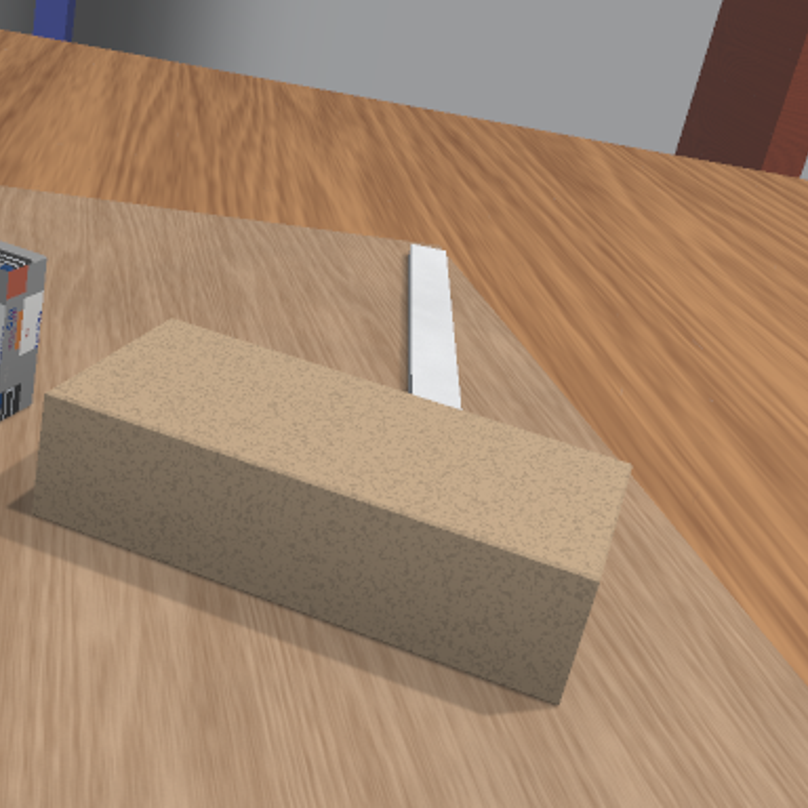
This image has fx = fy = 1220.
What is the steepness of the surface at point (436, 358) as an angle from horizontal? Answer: ~0°
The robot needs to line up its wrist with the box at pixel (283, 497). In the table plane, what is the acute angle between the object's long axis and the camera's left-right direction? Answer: ~16°
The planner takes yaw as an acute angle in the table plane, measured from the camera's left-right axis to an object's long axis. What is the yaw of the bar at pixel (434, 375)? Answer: ~90°
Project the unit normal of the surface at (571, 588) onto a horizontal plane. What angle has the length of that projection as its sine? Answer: ~90°
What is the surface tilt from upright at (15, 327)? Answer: ~0°
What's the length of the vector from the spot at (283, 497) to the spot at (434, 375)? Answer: ~18 cm
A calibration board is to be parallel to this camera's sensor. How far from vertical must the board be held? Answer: ~23°
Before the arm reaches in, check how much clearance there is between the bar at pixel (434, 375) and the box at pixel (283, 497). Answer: ~6 cm
